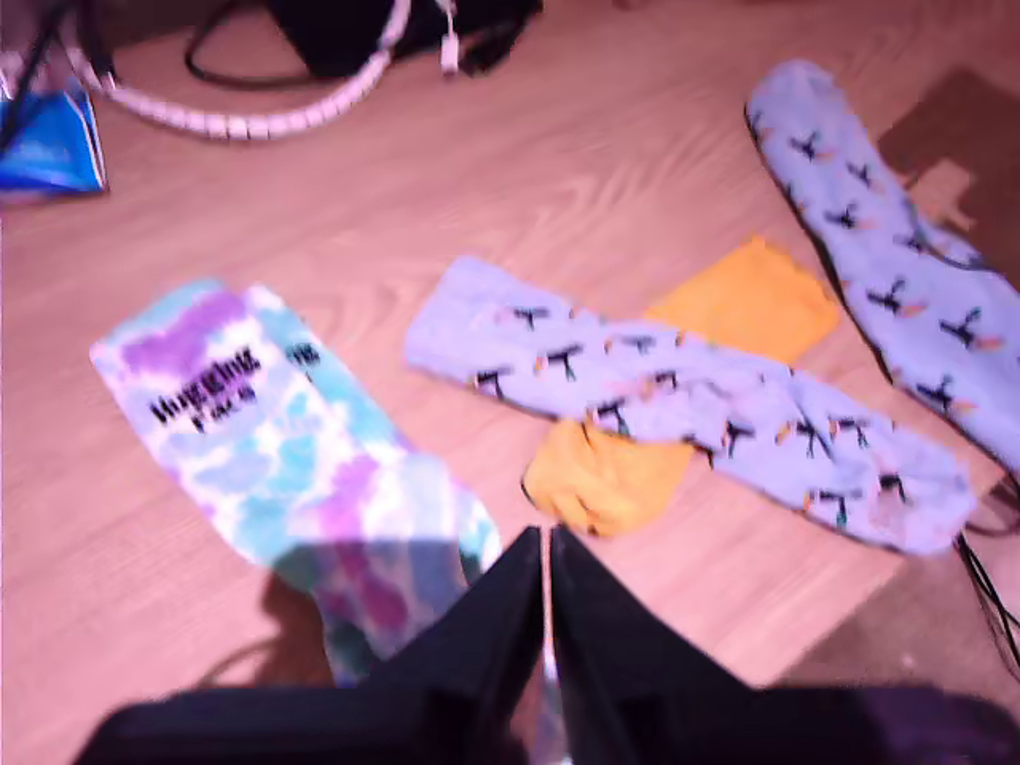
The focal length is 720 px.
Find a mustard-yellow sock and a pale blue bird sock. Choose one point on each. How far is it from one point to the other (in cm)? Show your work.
Mustard-yellow sock: pixel (615, 475), depth ~ 35.0 cm
Pale blue bird sock: pixel (687, 397), depth ~ 36.8 cm
Gap across the image ~ 5.4 cm
Depth gap = 36.8 - 35.0 = 1.8 cm
Straight-line distance = sqrt(gap across the image**2 + depth gap**2) = sqrt(5.4**2 + 1.8**2) = 5.7 cm
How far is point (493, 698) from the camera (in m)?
0.081
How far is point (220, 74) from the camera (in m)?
0.478
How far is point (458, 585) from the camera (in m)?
0.292
